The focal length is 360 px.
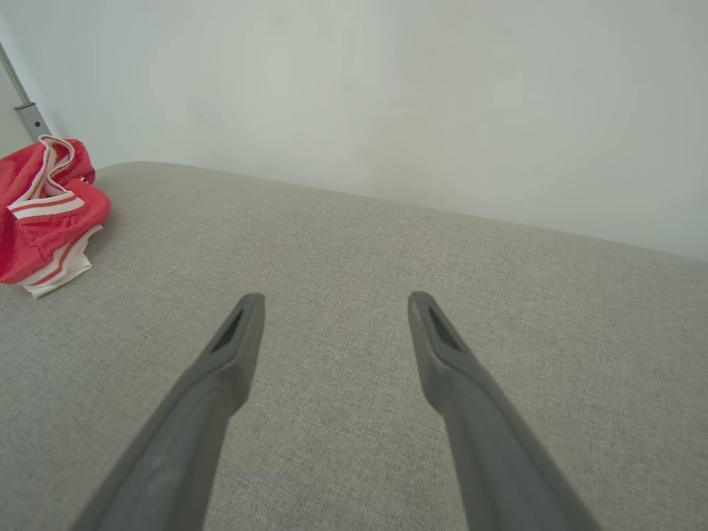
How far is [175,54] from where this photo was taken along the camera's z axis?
0.580 m

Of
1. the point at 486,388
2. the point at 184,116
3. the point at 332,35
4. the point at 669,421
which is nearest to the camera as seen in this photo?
the point at 486,388

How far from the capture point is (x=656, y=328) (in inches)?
9.35

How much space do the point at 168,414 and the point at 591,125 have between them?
0.486 metres

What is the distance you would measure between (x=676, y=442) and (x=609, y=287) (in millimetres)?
123

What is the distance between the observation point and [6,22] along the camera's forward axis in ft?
2.297

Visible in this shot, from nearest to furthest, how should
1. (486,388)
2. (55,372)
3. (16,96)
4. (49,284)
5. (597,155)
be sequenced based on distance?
(486,388)
(55,372)
(49,284)
(597,155)
(16,96)

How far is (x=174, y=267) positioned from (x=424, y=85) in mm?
362

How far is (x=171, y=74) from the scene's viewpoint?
608 mm

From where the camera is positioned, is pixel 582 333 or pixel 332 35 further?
pixel 332 35

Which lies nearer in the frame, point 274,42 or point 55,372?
point 55,372

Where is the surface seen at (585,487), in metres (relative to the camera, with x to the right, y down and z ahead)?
(0.106, 0.102, 0.164)

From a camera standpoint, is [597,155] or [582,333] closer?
[582,333]

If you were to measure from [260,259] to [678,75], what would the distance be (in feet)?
1.440

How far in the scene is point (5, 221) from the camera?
0.284 m

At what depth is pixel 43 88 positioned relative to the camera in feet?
2.530

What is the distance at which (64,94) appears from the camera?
2.479 ft

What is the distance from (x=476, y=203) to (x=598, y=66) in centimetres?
20.4

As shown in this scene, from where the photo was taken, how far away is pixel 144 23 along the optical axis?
57.0cm

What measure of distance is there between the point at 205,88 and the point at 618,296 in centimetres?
63.8

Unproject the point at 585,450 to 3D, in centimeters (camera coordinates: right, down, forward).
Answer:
(11.4, 9.1, 17.7)

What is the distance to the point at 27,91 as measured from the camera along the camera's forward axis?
0.792 metres

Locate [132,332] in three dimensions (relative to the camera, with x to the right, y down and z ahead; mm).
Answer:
(-153, 46, 246)
